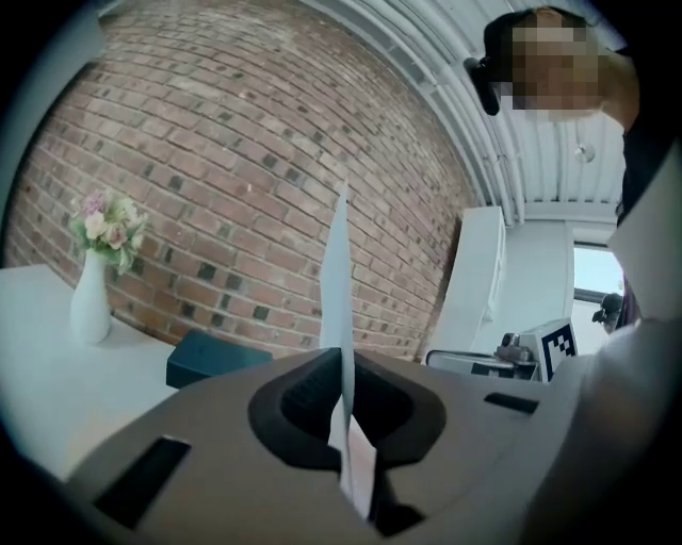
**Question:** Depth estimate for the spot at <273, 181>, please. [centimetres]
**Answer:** 42.5 cm.

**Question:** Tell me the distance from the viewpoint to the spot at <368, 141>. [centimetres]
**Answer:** About 58.1 cm.

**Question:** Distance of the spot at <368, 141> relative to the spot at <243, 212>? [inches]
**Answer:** That's roughly 23.0 in.

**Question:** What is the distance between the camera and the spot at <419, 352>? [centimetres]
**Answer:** The spot at <419, 352> sits about 99.2 cm away.

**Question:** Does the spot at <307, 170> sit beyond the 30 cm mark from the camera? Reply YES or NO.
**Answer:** YES

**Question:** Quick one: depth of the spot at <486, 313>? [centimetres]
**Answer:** Around 80.9 cm.

